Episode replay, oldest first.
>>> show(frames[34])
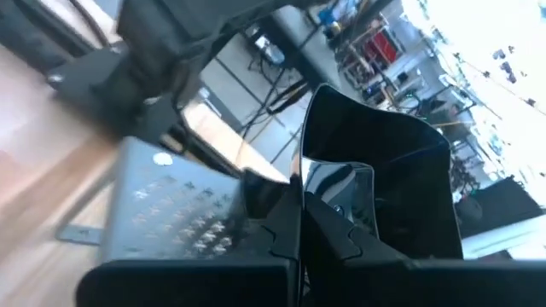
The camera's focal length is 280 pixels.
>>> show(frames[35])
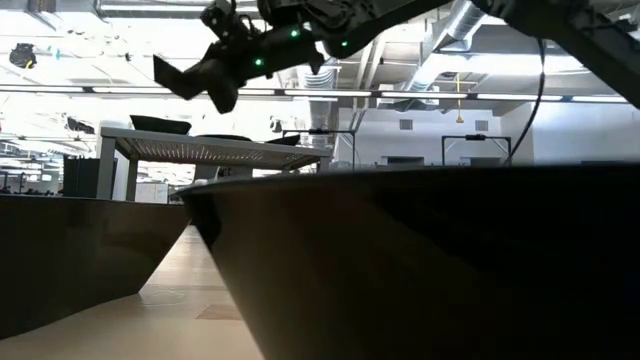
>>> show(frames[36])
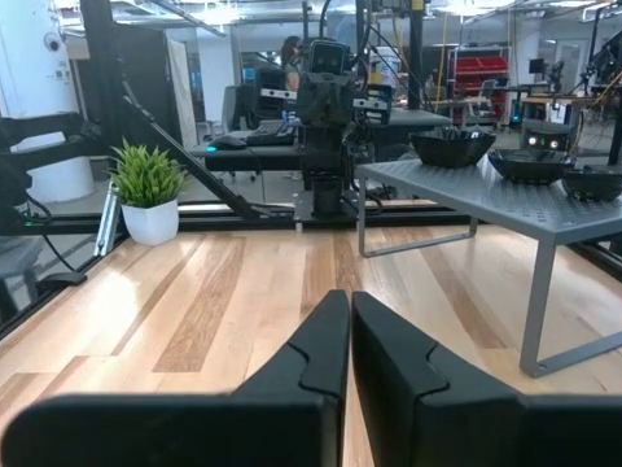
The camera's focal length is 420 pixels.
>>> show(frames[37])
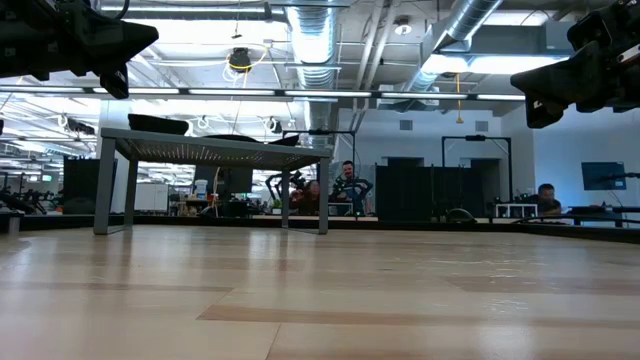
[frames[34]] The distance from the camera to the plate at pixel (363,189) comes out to 0.14 meters.
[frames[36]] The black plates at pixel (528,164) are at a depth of 0.44 meters.
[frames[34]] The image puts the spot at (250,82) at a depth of 2.70 meters.
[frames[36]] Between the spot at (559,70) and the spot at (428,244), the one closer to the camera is the spot at (428,244).
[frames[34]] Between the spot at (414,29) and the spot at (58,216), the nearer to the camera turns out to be the spot at (58,216).
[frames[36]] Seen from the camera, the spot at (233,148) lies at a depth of 1.32 meters.
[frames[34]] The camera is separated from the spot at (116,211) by 0.14 meters.
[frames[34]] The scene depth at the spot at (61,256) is 0.23 meters.
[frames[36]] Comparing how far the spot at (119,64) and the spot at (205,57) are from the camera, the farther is the spot at (205,57).
